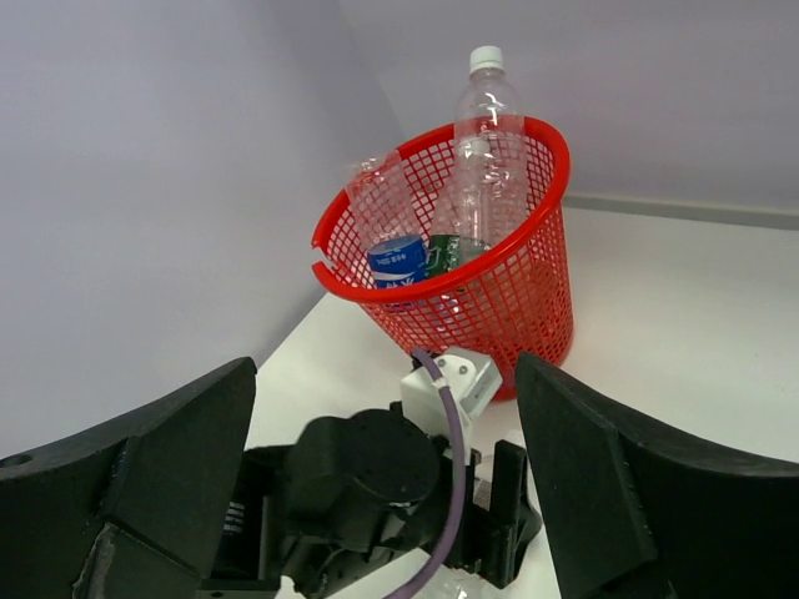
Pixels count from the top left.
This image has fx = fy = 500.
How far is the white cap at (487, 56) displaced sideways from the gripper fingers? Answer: Right: 8.4 centimetres
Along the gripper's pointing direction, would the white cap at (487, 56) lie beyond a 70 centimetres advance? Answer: No
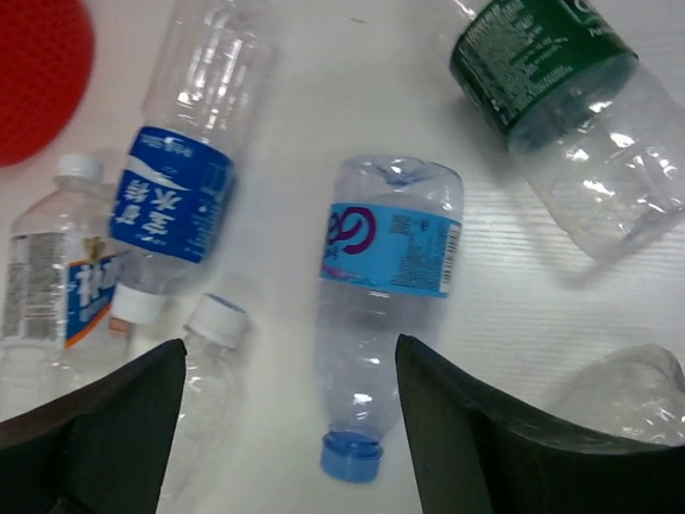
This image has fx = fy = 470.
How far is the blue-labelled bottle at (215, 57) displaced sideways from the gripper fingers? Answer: Left: 5.0 centimetres
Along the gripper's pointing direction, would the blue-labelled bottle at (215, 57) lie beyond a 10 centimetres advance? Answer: Yes
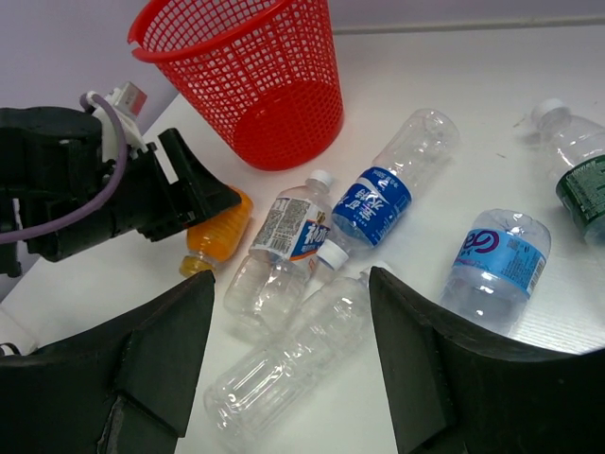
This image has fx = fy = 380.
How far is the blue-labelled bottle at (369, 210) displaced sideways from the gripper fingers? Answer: Right: 7.1 centimetres
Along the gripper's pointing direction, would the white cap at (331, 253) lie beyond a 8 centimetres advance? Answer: Yes
